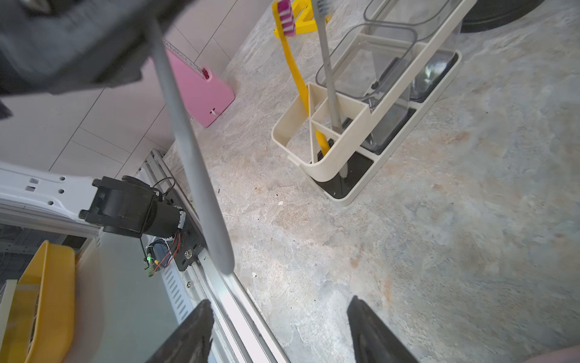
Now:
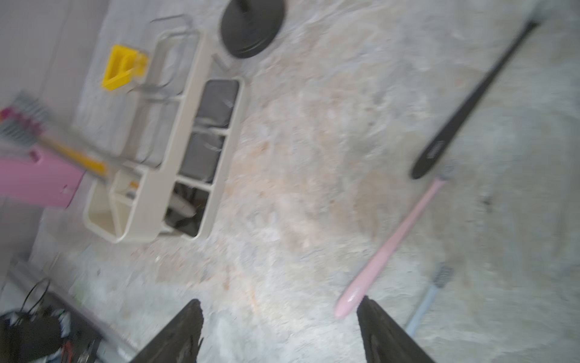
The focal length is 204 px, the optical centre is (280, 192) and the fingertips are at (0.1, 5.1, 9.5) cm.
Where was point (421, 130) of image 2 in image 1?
out of view
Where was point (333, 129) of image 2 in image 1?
out of view
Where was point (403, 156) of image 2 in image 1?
out of view
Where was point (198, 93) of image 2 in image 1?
[437, 47]
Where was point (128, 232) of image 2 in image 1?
[323, 161]
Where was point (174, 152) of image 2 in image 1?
[388, 101]
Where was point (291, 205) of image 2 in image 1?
[483, 216]
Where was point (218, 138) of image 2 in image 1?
[407, 109]
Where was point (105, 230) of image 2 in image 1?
[290, 151]
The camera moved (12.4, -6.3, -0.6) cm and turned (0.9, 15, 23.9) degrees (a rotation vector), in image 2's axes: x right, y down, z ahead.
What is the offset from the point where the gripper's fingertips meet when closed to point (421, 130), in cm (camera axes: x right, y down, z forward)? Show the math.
Same point in image 1: out of view, so can't triangulate
Depth ≈ 21.5 cm
Right of the camera ≈ 14.9 cm
Down from the camera ≈ -6.1 cm
Offset = (right, down, depth) − fingertips = (14.9, -6.1, 21.5) − (0.1, 5.1, 9.5) = (14.8, -11.2, 12.0) cm
Between the fingers? no
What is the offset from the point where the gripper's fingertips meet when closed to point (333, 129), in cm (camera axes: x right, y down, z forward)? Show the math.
Same point in image 1: out of view, so can't triangulate
Depth ≈ 25.2 cm
Right of the camera ≈ 6.6 cm
Down from the camera ≈ -7.2 cm
Offset = (right, down, depth) − fingertips = (6.6, -7.2, 25.2) − (0.1, 5.1, 9.5) = (6.5, -12.3, 15.7) cm
Between the fingers? no
